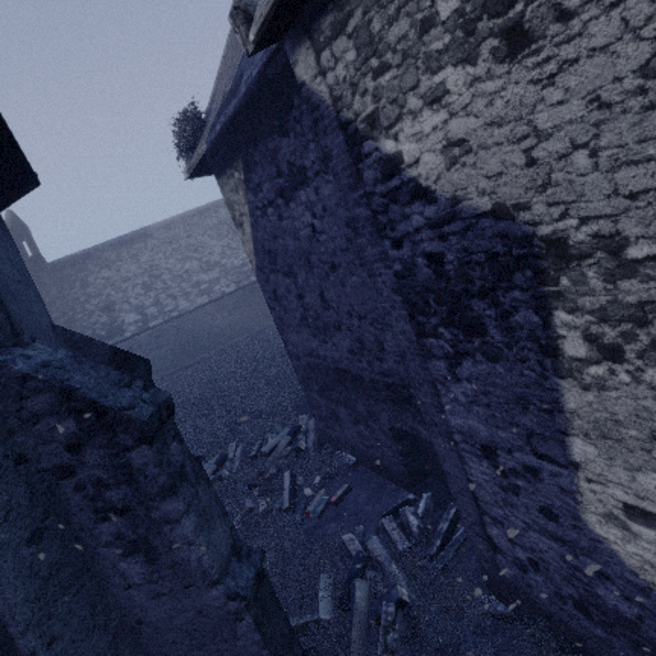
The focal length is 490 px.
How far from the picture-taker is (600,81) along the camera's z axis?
8.57 ft

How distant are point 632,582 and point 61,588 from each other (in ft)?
15.2

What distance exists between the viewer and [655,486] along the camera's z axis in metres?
3.48

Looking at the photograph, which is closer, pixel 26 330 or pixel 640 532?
pixel 640 532

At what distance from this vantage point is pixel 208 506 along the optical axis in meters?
4.73

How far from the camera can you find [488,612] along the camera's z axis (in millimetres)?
6029

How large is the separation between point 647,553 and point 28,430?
16.1 feet

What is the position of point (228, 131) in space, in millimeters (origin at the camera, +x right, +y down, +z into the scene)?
(-1863, -3624, 8687)

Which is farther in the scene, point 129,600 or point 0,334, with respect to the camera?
point 129,600

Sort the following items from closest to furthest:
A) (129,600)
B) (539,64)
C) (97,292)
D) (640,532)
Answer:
(539,64) → (640,532) → (129,600) → (97,292)

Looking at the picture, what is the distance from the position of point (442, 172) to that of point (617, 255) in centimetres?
136

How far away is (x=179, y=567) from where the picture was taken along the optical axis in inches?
171

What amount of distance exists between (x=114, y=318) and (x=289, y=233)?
2329 centimetres

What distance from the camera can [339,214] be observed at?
6.69 metres

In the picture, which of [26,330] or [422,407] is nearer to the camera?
[26,330]

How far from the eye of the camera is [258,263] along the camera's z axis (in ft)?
34.1

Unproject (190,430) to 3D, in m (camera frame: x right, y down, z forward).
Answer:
(-4.72, 3.47, 16.09)

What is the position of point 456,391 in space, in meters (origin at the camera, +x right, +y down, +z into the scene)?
(1.21, 0.61, 4.94)

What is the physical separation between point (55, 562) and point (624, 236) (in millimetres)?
4906

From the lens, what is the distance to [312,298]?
8723mm

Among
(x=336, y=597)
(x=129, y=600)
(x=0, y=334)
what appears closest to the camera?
(x=0, y=334)

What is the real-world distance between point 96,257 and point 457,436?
104 feet

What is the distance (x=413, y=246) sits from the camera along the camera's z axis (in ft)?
14.8
